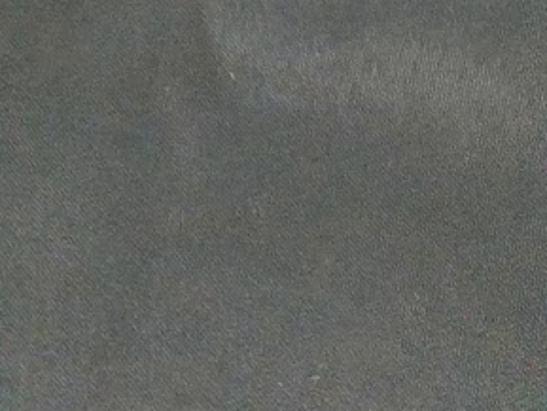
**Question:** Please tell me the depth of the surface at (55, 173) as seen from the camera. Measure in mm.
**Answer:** 244 mm.

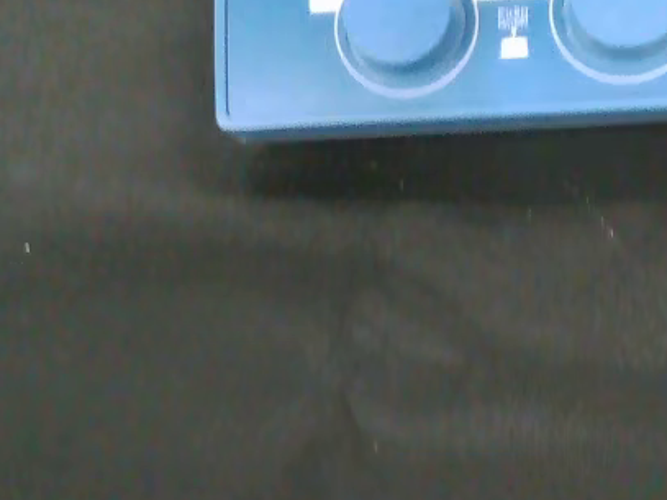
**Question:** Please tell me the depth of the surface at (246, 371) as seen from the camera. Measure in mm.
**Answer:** 289 mm.

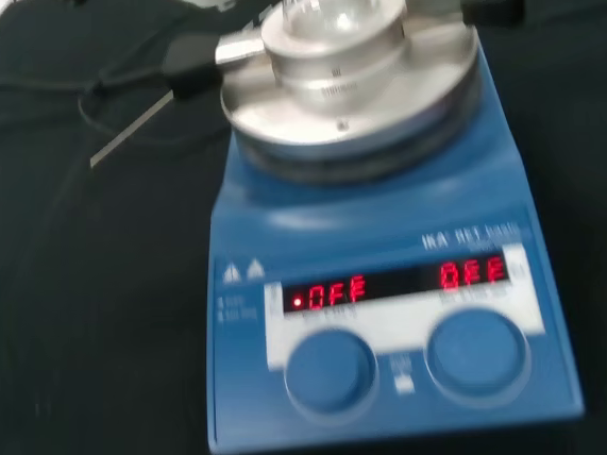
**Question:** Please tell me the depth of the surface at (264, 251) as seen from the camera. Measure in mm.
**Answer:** 331 mm.

